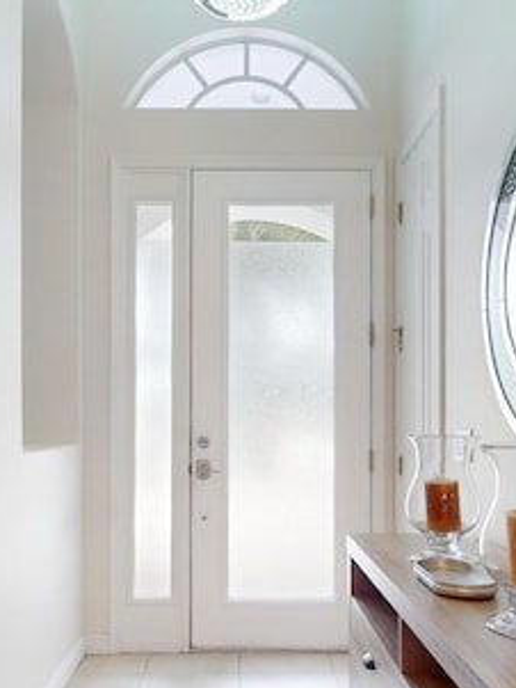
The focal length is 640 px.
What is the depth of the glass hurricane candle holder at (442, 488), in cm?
170.4
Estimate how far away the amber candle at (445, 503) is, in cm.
167.0
